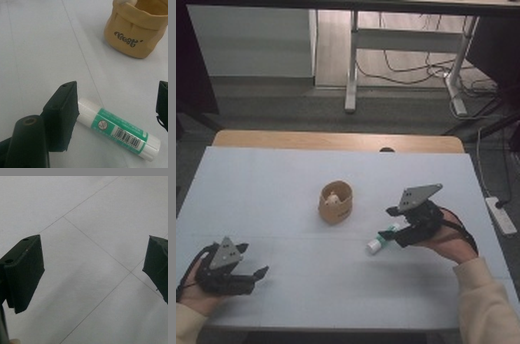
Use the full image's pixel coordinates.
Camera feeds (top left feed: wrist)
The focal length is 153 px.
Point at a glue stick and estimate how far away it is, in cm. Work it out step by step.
Position in the image: (117, 127)
Edges: (111, 138), (122, 120)
Size in pixels = √((122 − 111)² + (138 − 120)²) = 21 px
Physical size ≈ 2.2 cm
Depth = focal length × physical size ÷ size in pixels = 153 × 2.2 ÷ 21 = 16.0 cm
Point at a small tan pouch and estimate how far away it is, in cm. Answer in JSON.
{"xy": [140, 24], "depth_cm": 17.5}
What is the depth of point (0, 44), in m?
0.219
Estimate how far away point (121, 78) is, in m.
0.210
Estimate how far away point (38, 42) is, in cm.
22.7
